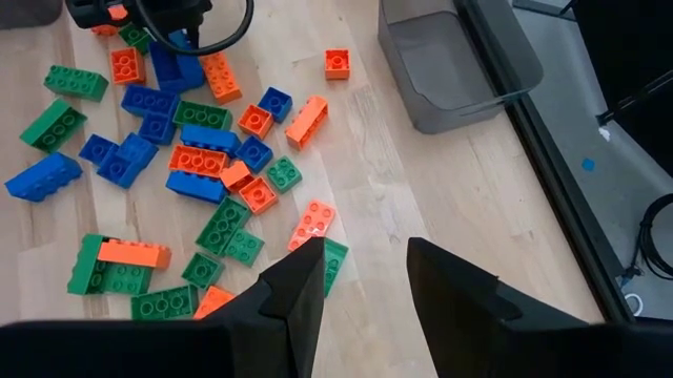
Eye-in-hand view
After turning the picture upside down, would the blue block at (38, 182) end up nearer the bottom edge than the orange brick at (124, 252)? -> yes
Want the blue block at (38, 182) closer to the image centre? Push it from which side, left or right? -> left
